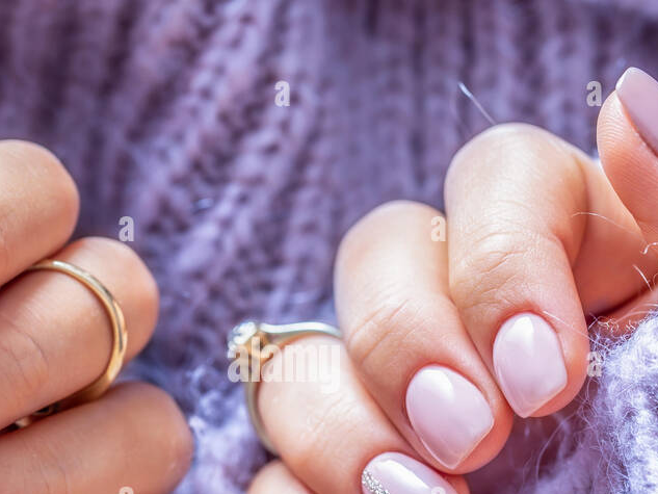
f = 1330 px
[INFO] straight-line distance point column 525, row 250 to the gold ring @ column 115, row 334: 5.7 cm
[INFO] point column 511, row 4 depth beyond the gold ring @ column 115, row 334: 3.5 cm
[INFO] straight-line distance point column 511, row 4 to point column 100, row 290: 8.8 cm
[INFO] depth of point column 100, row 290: 18.1 cm
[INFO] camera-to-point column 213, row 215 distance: 21.0 cm
